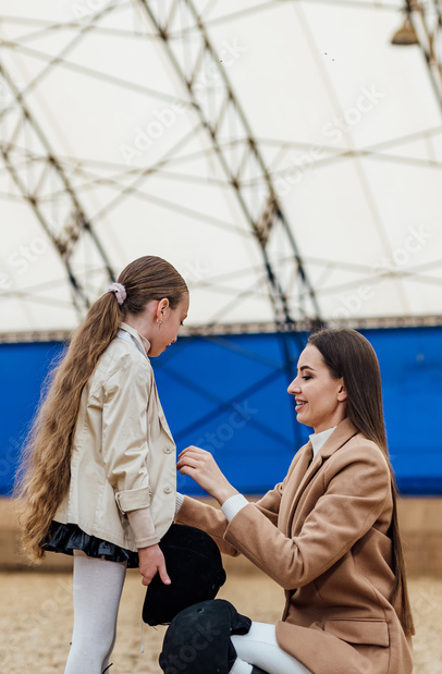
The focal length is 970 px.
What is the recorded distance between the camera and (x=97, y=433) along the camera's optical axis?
8.93ft

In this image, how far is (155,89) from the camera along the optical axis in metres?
11.5

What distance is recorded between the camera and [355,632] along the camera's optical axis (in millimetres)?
2574

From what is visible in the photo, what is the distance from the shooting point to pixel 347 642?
2.57 meters

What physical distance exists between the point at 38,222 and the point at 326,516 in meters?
11.1

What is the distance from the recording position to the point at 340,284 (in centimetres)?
1200

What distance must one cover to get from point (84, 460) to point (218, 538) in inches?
19.4

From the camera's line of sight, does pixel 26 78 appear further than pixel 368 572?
Yes

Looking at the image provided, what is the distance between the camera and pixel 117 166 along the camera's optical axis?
1212 centimetres

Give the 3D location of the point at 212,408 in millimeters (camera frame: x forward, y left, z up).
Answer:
(12208, 102, -900)

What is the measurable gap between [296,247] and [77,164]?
9.74 feet

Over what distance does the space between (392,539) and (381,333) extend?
8784 mm

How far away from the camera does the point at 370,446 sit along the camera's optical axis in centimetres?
270

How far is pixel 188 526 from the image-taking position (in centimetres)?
287

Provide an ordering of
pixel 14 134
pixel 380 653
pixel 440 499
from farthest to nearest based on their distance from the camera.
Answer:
pixel 14 134 > pixel 440 499 > pixel 380 653

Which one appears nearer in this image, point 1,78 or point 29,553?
point 29,553

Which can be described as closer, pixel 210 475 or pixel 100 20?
pixel 210 475

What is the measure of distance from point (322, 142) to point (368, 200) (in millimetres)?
854

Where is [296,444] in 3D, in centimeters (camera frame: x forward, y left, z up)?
(1160, -90, -128)

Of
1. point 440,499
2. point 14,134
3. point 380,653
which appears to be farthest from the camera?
point 14,134

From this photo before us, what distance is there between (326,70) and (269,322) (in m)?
3.26

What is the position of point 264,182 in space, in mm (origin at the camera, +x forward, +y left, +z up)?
(11507, -510, 1833)

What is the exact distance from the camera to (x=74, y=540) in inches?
104
